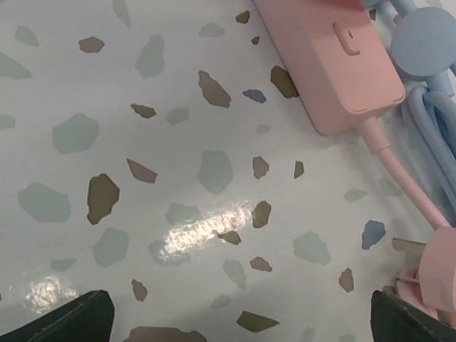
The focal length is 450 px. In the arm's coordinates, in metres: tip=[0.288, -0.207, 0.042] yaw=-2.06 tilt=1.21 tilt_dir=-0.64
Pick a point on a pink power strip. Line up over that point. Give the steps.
Pink power strip: pixel (334, 56)
Spot straight below the gripper: (209, 315)
Gap right in the image ~ 0.045 m
Gap up in the image ~ 0.116 m
Image right, in the arm's axes = (cos(yaw), sin(yaw)) = (cos(-2.06), sin(-2.06)) = (-0.470, -0.883)
Image up, in the arm's axes = (-sin(yaw), cos(yaw)) = (0.883, -0.470)
Move = gap right * image right + gap up * image up = 0.045 * (-0.470, -0.883) + 0.116 * (0.883, -0.470) = (0.081, -0.094) m
Goal = tip + move = (0.288, -0.207) + (0.081, -0.094) = (0.369, -0.301) m
Distance to move = sqrt(0.081**2 + (-0.094)**2) = 0.124 m
Lined up before moving (within 0.02 m)? 0.124 >= 0.02, so no
